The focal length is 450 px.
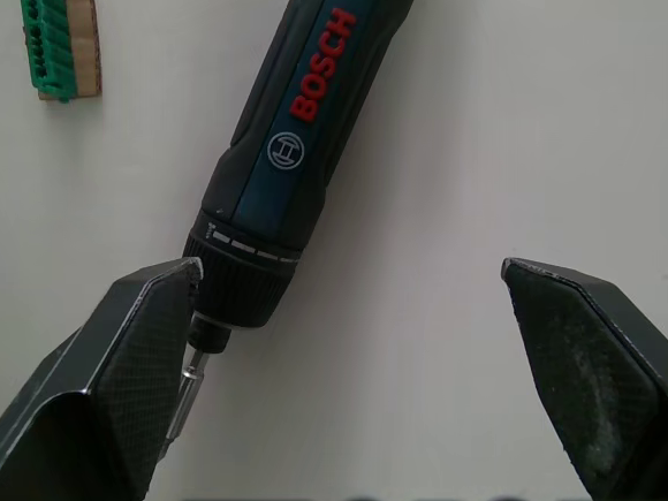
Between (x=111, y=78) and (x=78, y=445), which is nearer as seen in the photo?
(x=78, y=445)

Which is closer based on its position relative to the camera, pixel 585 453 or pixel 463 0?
pixel 585 453

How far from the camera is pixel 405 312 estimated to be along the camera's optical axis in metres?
0.181

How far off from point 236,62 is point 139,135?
0.049 m

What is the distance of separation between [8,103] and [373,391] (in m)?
0.194

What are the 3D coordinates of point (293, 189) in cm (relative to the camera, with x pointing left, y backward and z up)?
(1.3, -14.7, 2.0)

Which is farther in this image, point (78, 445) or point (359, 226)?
point (359, 226)

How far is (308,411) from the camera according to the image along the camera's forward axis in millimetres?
187

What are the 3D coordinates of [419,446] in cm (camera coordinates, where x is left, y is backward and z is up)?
(-3.5, -18.5, -8.0)

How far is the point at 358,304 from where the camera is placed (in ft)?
0.596

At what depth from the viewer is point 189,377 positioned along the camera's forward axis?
161mm

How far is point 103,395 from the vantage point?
59 mm

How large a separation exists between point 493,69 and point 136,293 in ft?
0.490

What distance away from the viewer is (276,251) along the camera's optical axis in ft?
0.494

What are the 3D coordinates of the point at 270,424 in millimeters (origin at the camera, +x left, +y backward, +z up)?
(27, -188, -73)

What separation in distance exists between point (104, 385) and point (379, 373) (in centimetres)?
13.7

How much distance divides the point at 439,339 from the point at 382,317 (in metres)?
0.024

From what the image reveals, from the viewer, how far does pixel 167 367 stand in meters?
0.082

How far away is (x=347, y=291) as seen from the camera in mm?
181

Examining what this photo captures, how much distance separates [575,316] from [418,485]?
0.139 meters

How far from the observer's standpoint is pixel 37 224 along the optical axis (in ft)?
0.619
